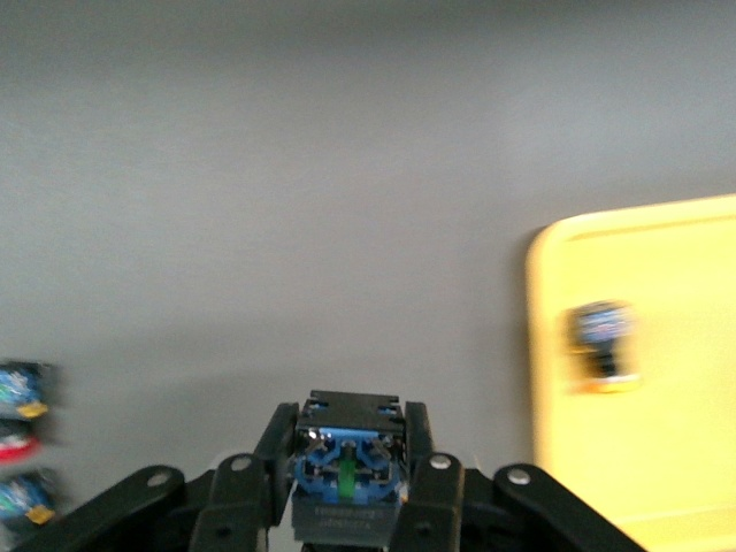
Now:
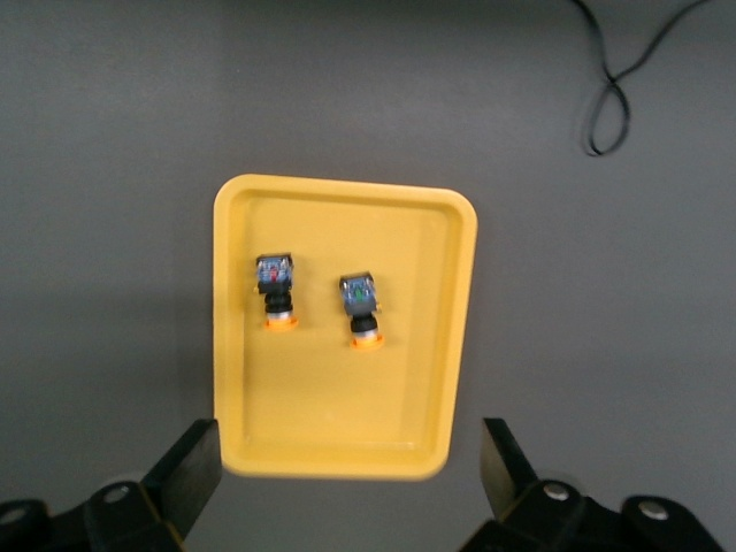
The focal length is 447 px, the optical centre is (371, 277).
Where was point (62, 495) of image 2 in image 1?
out of view
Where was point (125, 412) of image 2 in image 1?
hidden
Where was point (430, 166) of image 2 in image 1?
out of view
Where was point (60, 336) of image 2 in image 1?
hidden
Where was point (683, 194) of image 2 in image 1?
out of view
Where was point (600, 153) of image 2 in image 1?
out of view
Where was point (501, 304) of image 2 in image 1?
out of view
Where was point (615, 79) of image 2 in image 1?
out of view
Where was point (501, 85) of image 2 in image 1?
out of view
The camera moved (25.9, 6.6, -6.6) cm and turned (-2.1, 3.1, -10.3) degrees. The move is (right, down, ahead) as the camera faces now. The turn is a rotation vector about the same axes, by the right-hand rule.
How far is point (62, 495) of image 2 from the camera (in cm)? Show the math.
Same point in image 1: out of view, so can't triangulate
Depth by eye ≈ 53.1 cm
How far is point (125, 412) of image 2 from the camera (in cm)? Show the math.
Same point in image 1: hidden, so can't triangulate
Depth by eye ≈ 51.4 cm
